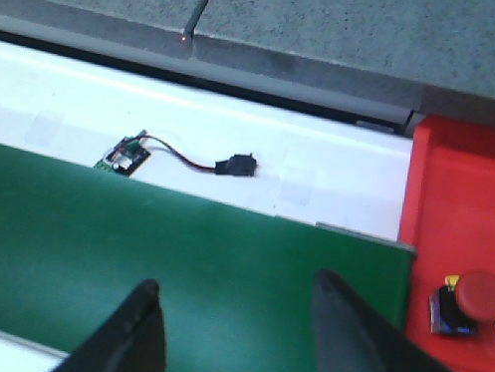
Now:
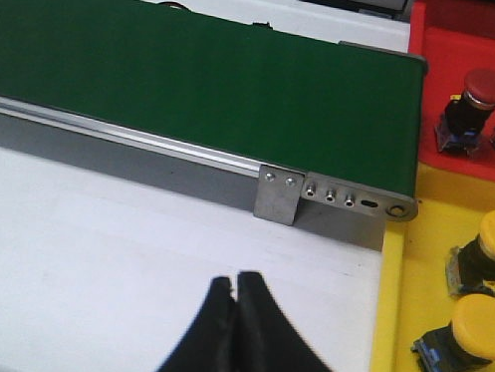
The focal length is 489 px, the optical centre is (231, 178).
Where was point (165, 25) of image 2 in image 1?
[128, 206]
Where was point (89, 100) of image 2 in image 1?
[41, 322]
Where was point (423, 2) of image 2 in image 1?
[428, 128]
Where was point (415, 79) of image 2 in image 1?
[400, 281]
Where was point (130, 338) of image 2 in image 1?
out of view
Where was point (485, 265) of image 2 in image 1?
out of view
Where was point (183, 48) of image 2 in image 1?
[146, 240]
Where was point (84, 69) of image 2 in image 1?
[38, 276]
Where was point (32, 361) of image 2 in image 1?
out of view
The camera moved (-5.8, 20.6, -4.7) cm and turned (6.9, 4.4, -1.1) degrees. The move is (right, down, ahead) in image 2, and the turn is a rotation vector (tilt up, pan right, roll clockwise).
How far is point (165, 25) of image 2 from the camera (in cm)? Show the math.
Same point in image 1: (128, 206)
Lens distortion: small
Without the rotation = (128, 206) rotated by (-6.9, -4.4, 1.1) degrees = (85, 265)
Disparity in y = 265 - 25 = 240 px
Pixels from centre = 265 - 178 = 87 px
Depth = (focal length * move down - pixels from centre * move ahead) / disparity = (489 * 20.6 - 87 * (-4.7)) / 240 = (10073.4 - (-408.9)) / 240 = 10482.3 / 240 = 43.7 cm
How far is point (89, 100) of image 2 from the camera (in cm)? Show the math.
Same point in image 1: (41, 322)
Lens distortion: small
Without the rotation = (41, 322) rotated by (-6.9, -4.4, 1.1) degrees = (-17, 391)
Disparity in y = 391 - 100 = 291 px
Pixels from centre = 391 - 178 = 213 px
Depth = (focal length * move down - pixels from centre * move ahead) / disparity = (489 * 20.6 - 213 * (-4.7)) / 291 = (10073.4 - (-1001.1)) / 291 = 11074.5 / 291 = 38.1 cm
